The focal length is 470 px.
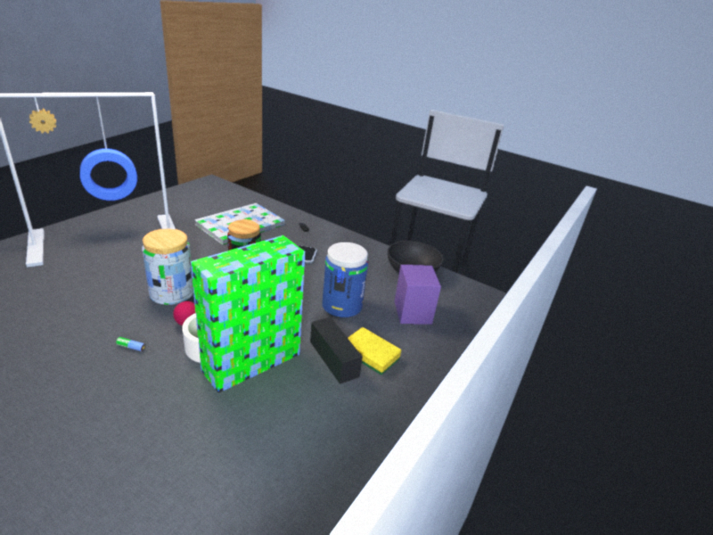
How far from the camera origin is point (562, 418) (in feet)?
6.357

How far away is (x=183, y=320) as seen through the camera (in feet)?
2.917

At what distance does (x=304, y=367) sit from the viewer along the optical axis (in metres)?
0.854

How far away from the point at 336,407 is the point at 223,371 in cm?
19.4

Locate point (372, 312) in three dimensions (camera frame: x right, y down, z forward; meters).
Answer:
(0.035, 0.097, 1.016)

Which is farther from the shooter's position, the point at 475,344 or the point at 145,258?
the point at 145,258

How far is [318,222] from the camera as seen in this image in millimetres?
1353

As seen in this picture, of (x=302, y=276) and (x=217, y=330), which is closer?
(x=217, y=330)

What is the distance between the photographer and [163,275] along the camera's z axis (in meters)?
0.921

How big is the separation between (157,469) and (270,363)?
245mm

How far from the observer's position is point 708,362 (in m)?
2.354

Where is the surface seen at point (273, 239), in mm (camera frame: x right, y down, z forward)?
(-139, -47, 786)

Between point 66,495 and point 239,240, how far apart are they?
533mm

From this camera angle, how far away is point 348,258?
928 mm

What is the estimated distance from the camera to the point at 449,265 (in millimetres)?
2908

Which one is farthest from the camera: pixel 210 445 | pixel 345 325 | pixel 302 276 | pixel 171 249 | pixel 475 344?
pixel 345 325

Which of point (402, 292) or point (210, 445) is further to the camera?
point (402, 292)

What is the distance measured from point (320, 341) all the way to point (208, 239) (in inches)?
19.86

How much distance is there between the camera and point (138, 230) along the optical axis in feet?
3.966

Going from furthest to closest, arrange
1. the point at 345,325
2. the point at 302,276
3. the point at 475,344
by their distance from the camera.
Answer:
the point at 345,325 → the point at 302,276 → the point at 475,344

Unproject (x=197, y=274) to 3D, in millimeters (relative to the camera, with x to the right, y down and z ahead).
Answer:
(-235, 10, 698)

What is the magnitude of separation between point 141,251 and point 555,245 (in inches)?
35.91

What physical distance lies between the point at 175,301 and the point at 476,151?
2136 mm
